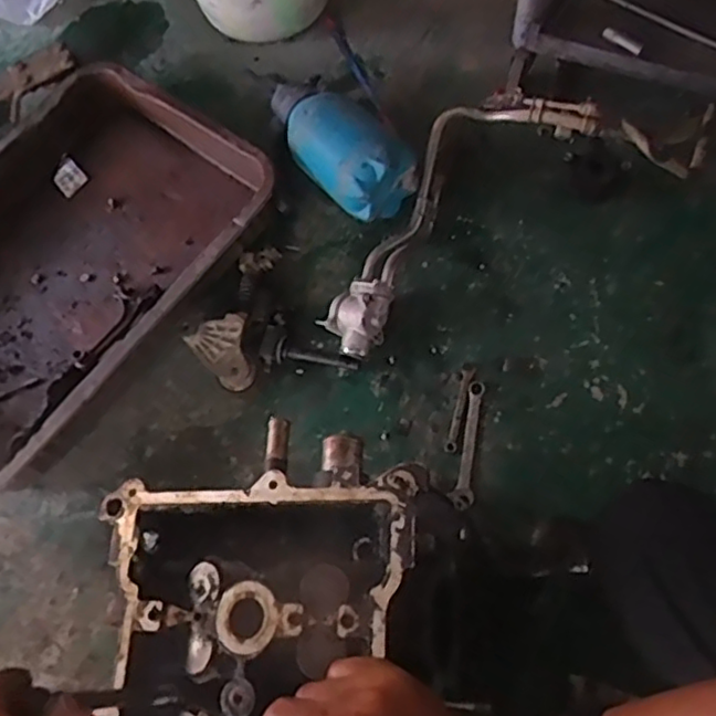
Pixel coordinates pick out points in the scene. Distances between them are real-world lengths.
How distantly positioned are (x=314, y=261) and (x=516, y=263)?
315mm

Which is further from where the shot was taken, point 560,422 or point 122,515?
point 560,422

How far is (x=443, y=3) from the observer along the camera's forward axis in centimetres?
121.7

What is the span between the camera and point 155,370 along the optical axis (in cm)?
98.7

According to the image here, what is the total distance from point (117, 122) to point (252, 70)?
9.68 inches

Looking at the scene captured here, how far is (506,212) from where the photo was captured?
3.541ft

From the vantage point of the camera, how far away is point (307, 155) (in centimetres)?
102.3

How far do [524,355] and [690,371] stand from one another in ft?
0.804

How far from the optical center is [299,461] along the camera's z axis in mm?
993

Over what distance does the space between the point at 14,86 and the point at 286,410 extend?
709mm

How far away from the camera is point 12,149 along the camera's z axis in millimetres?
1149

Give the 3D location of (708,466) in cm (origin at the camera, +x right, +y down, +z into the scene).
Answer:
(48.2, 14.8, 95.5)

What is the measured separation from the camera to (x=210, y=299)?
40.76 inches

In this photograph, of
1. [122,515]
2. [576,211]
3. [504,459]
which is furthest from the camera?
[576,211]

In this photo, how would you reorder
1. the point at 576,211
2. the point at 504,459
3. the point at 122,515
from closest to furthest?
the point at 122,515
the point at 504,459
the point at 576,211

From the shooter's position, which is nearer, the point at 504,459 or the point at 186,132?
the point at 504,459

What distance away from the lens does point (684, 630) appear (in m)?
0.481

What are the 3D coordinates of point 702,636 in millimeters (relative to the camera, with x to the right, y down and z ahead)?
(230, 186, 470)

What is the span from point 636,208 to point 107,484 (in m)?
0.894

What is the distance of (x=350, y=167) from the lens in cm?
98.0

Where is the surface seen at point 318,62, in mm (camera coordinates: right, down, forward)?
(-66, -501, 1166)
